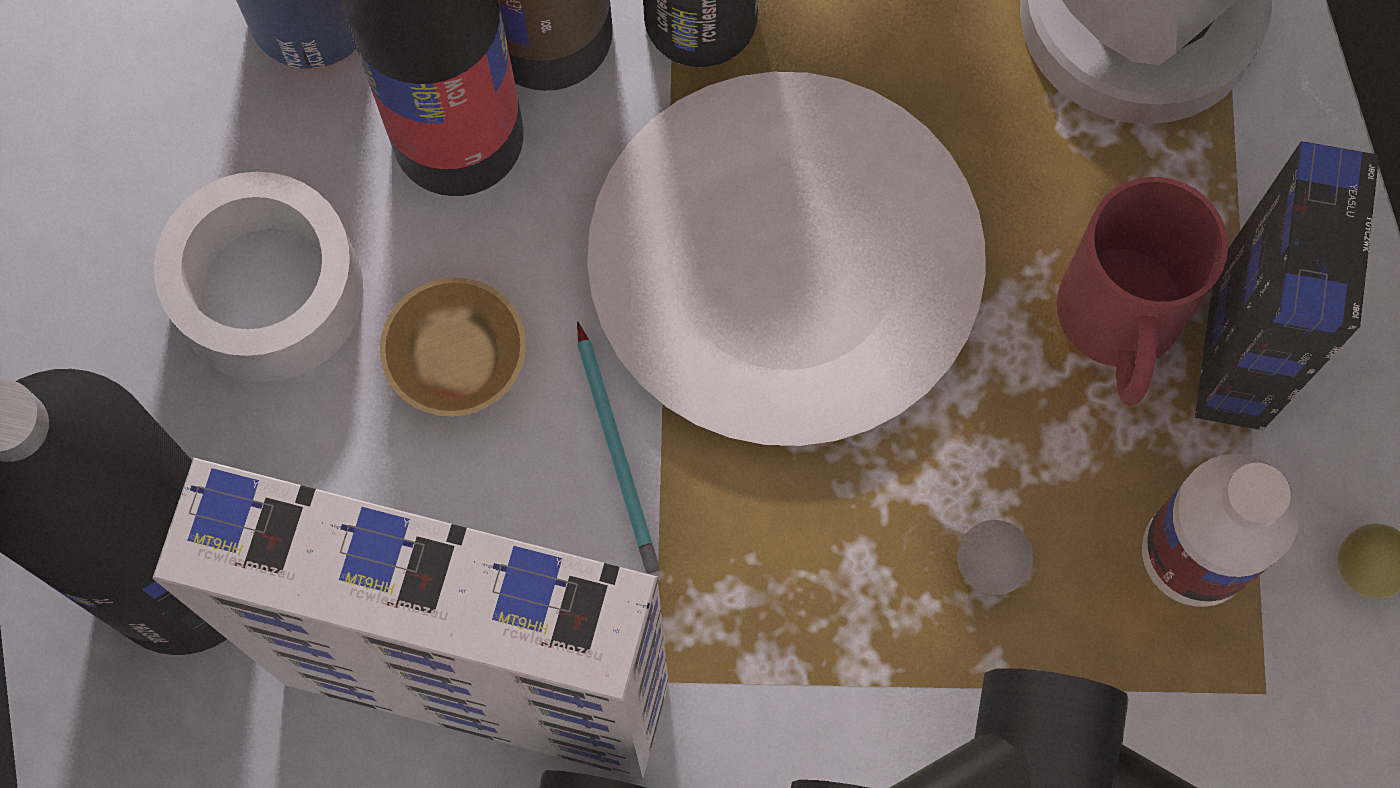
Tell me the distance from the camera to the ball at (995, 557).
It's roughly 43.4 in from the lens.

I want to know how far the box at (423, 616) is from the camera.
Approximately 33.5 in.

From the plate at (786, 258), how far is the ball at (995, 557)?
Somewhere around 8.3 in.

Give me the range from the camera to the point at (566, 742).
The point at (566, 742) sits about 40.8 in away.

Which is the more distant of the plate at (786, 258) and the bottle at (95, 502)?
The plate is more distant.

